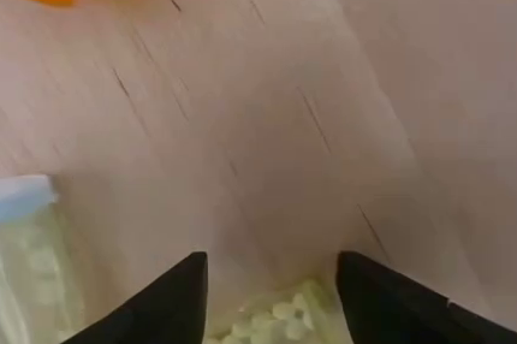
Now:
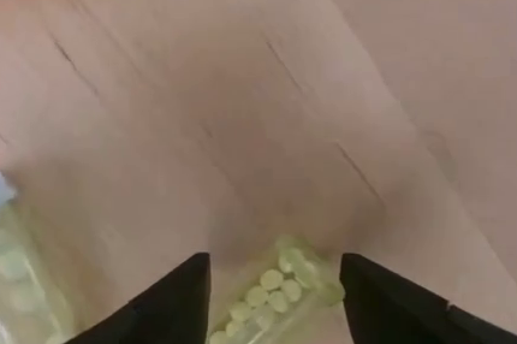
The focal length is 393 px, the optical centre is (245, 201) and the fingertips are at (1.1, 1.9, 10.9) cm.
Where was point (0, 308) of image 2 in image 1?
[24, 300]
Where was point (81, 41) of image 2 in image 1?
[136, 77]
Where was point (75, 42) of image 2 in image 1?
[131, 77]
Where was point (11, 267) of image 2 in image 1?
[40, 263]
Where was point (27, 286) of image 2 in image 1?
[50, 282]
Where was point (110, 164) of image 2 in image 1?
[141, 184]
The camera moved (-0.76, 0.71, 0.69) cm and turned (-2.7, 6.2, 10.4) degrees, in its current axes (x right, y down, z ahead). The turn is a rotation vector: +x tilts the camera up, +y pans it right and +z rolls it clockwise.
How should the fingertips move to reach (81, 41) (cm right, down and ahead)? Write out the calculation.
Same point in image 1: (136, 77)
Lens distortion: small
Corrected for the turn = (136, 77) rotated by (2.7, -6.2, -10.4) degrees = (63, 78)
Disparity in y = 78 − 41 = 37 px
Pixels from centre = 78 − 201 = -123 px
Depth = (focal length × move down − pixels from centre × move ahead) ÷ disparity = (393 × 0.71 − (-123) × 0.69) ÷ 37 = (279.03 − (-84.87)) ÷ 37 = 363.9 ÷ 37 = 9.8 cm
Right of the camera = (x − centre x) × depth ÷ focal length = (81 − 245) × 9.8 ÷ 393 = -4.1 cm
Down from the camera = (y − centre y) × depth ÷ focal length = (41 − 201) × 9.8 ÷ 393 = -4.0 cm
From the fingertips = (right, down, depth) − fingertips = (-4.1, -4.0, 9.8) − (1.1, 1.9, 10.9) = (-5.2, -5.9, -1.1) cm
Between the fingers? no
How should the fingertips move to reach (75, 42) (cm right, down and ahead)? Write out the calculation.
Same point in image 1: (131, 77)
Lens distortion: small
Corrected for the turn = (131, 77) rotated by (2.7, -6.2, -10.4) degrees = (57, 79)
Disparity in y = 79 − 42 = 37 px
Pixels from centre = 79 − 201 = -122 px
Depth = (focal length × move down − pixels from centre × move ahead) ÷ disparity = (393 × 0.71 − (-122) × 0.69) ÷ 37 = (279.03 − (-84.18)) ÷ 37 = 363.21 ÷ 37 = 9.8 cm
Right of the camera = (x − centre x) × depth ÷ focal length = (75 − 245) × 9.8 ÷ 393 = -4.2 cm
Down from the camera = (y − centre y) × depth ÷ focal length = (42 − 201) × 9.8 ÷ 393 = -4.0 cm
From the fingertips = (right, down, depth) − fingertips = (-4.2, -4.0, 9.8) − (1.1, 1.9, 10.9) = (-5.3, -5.9, -1.1) cm
Between the fingers? no
